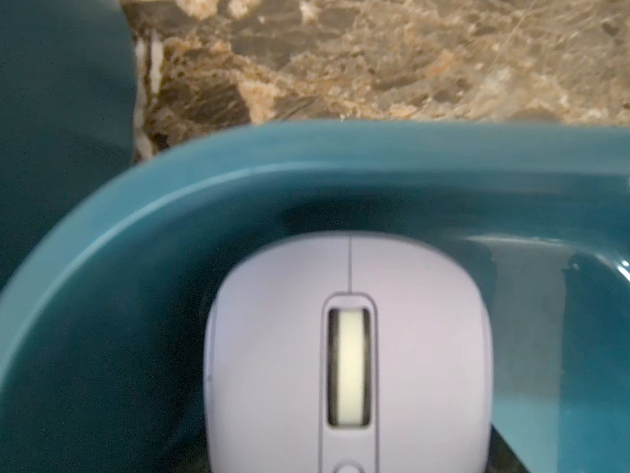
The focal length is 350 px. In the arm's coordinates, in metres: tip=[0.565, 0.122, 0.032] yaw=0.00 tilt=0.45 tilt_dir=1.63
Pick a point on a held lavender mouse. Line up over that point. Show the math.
Held lavender mouse: at (348, 370)
Going straight down, the gripper lands at: (350, 420)
Offset right in the image ≈ 0.000 m
Offset up in the image ≈ 0.026 m
Image right, in the arm's axes = (cos(yaw), sin(yaw)) = (cos(0.00), sin(0.00)) = (1.000, 0.000)
Image up, in the arm's axes = (-sin(yaw), cos(yaw)) = (0.000, 1.000)
Move = offset right × image right + offset up × image up = 0.000 × (1.000, 0.000) + 0.026 × (0.000, 1.000) = (0.000, 0.026) m
Target = tip + move = (0.565, 0.122) + (0.000, 0.026) = (0.565, 0.148) m
Distance to move = √(0.000² + 0.026²) = 0.026 m
Lined up before moving (within 0.02 m)? 0.026 ≥ 0.02, so no
